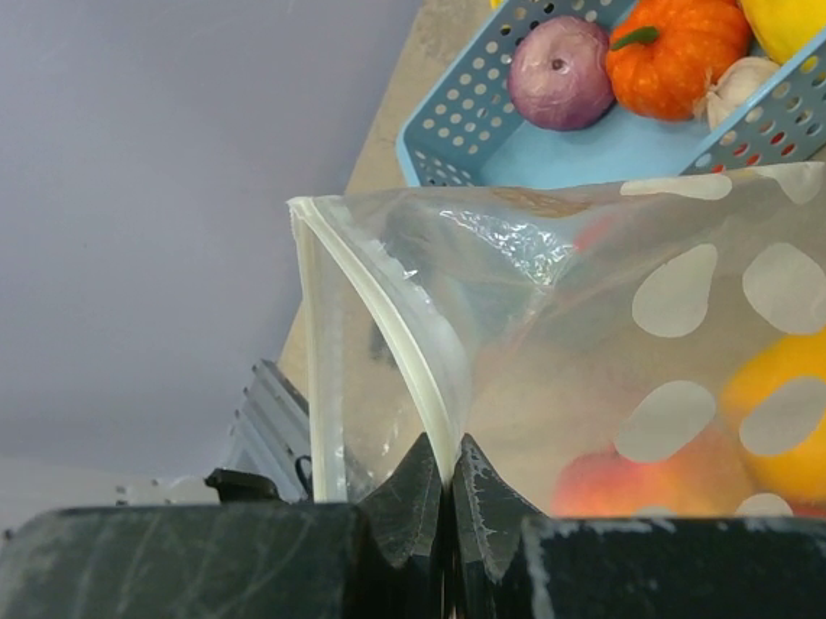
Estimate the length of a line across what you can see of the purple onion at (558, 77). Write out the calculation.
Physical span ≈ 7.3 cm
Opposite edges: (553, 20), (564, 129)
Span in the image = √((564 - 553)² + (129 - 20)²) = 110 px
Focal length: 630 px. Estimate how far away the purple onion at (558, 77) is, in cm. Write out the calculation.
Distance from the camera = focal length × physical span / span in the image = 630 × 7.3 / 110 = 41.8 cm
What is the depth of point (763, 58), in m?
0.33
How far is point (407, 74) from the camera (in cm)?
67.4
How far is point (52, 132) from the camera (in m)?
0.55
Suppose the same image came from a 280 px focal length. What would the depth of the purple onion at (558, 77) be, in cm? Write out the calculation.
Distance from the camera = focal length × physical span / span in the image = 280 × 7.3 / 110 = 18.6 cm
